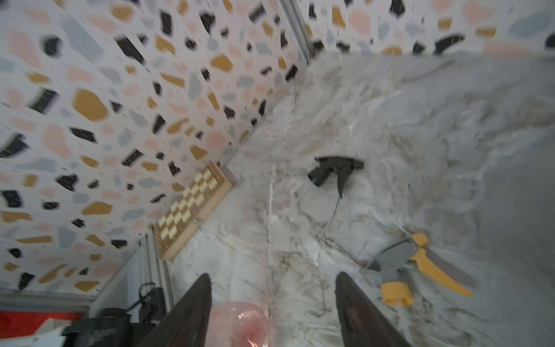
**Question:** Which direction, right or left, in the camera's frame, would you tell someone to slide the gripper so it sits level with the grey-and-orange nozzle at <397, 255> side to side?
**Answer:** Right

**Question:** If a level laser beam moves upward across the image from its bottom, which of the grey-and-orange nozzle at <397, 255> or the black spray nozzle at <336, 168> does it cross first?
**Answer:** The grey-and-orange nozzle

